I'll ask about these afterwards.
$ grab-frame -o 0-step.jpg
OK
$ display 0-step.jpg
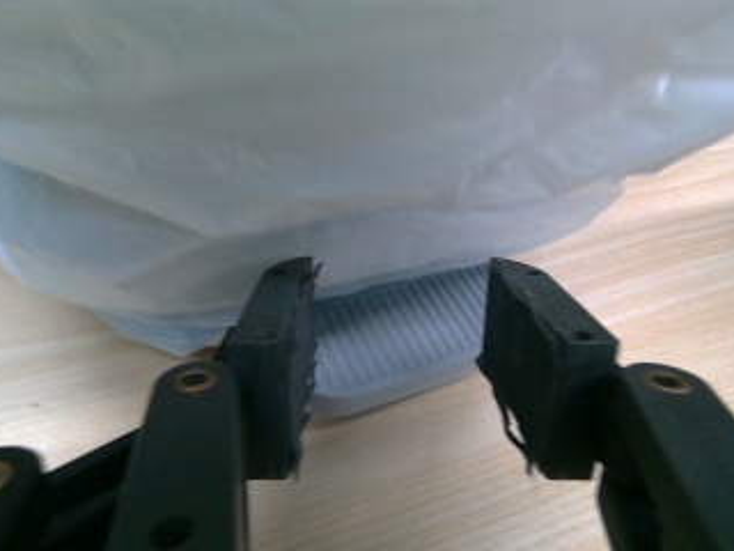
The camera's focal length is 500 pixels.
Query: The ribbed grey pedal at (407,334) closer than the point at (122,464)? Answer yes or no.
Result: No.
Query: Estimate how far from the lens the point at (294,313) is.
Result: 8.5 cm.
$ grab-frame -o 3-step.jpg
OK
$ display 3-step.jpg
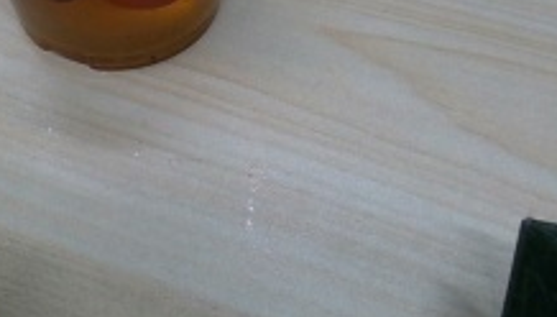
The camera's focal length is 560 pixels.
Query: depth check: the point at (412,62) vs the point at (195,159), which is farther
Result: The point at (412,62).
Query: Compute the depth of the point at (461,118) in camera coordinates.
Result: 12.7 cm.
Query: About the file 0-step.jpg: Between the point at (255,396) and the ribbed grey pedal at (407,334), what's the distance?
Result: 8.7 cm.
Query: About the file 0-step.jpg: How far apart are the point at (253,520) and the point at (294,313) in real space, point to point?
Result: 6.7 cm.
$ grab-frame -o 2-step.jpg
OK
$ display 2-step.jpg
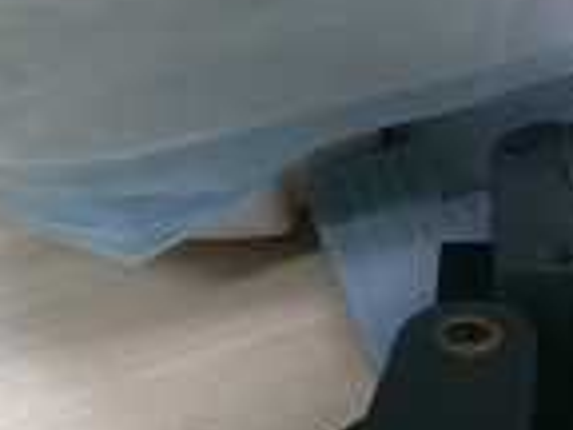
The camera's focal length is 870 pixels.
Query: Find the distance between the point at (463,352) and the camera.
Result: 7.1 cm.
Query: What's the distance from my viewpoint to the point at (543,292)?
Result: 7.7 cm.
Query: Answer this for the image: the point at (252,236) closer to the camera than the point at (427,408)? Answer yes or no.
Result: No.
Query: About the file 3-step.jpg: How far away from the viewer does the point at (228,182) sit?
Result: 11.1 cm.
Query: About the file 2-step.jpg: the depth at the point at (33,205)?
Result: 11.7 cm.
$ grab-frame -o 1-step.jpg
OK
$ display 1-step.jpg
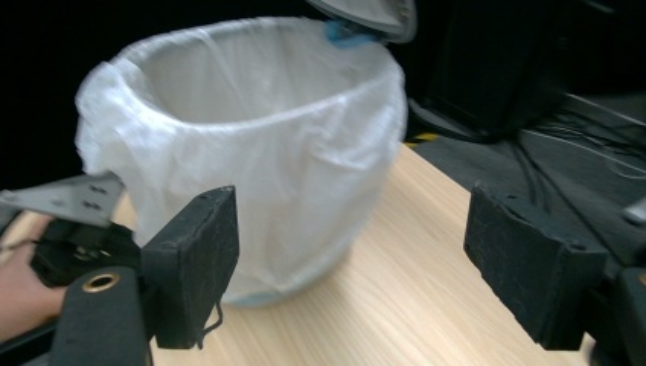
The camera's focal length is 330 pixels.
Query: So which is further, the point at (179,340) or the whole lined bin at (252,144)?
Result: The whole lined bin at (252,144).
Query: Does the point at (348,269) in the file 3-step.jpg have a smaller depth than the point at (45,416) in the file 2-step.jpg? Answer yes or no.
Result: Yes.
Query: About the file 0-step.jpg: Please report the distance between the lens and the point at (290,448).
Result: 8.0 cm.
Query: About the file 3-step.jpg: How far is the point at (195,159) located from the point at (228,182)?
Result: 0.8 cm.
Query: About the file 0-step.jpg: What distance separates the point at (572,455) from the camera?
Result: 8.1 cm.
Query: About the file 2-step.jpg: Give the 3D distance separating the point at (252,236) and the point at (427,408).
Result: 7.3 cm.
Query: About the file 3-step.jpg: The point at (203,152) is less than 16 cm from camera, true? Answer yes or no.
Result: Yes.
